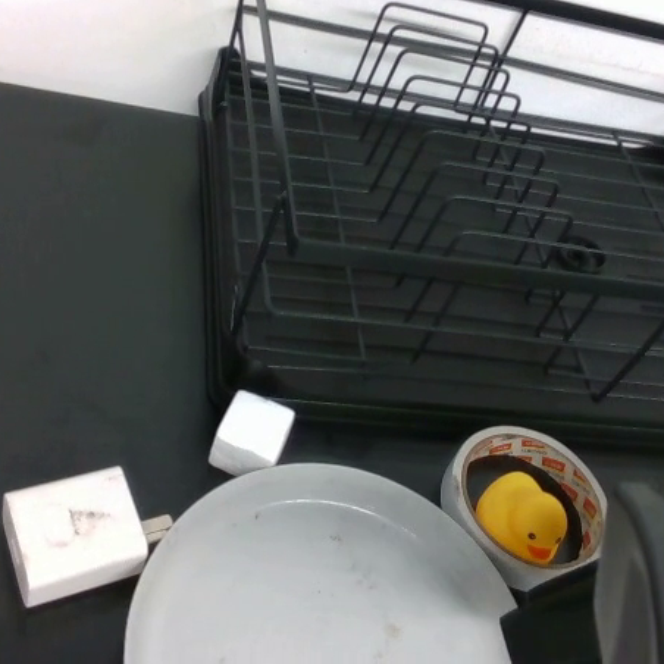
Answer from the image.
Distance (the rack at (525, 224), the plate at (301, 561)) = 14.0 in
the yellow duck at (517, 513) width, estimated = 1.9 in
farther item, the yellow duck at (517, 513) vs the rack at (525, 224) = the rack
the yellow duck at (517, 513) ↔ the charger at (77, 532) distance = 9.0 in
